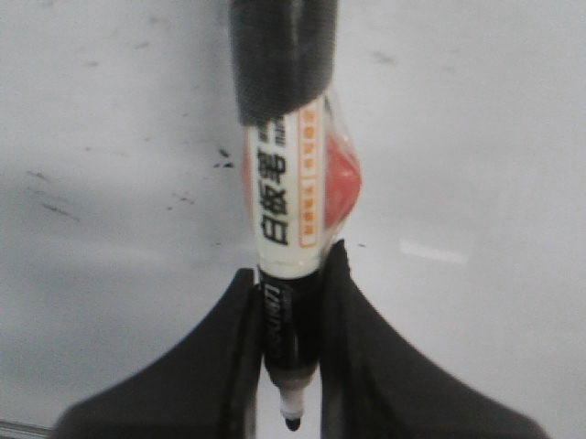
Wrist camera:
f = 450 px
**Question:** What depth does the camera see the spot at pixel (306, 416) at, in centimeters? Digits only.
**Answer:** 19.8

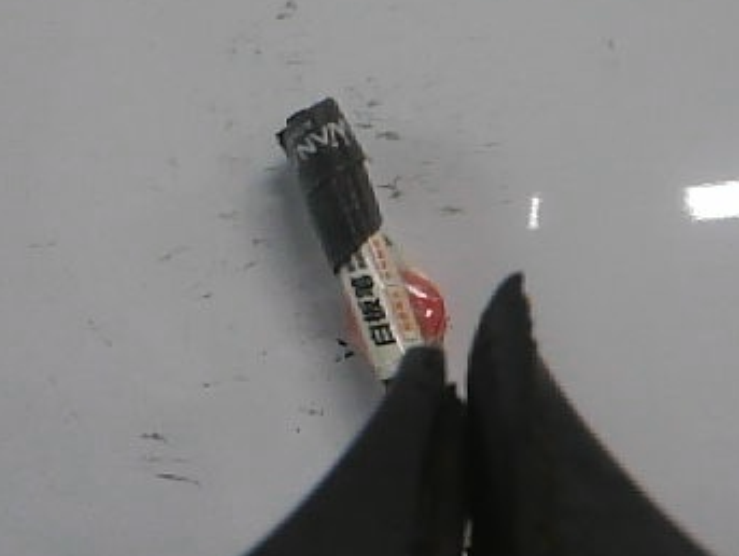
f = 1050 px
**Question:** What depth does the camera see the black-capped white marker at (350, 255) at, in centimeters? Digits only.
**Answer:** 30.1

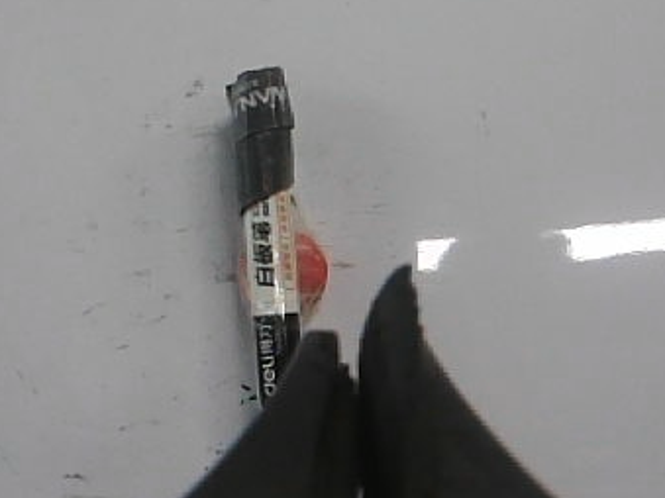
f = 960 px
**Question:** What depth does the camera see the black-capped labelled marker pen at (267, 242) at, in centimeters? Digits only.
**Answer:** 30.7

